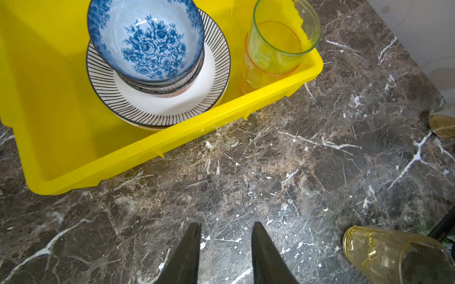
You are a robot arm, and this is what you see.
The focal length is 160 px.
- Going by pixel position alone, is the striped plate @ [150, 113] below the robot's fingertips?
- no
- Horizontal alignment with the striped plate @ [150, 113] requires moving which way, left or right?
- left
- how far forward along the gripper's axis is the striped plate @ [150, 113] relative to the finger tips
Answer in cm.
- 17.0 cm
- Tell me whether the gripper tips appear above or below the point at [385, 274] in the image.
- above
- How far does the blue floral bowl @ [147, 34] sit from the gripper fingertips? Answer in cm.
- 24.5 cm
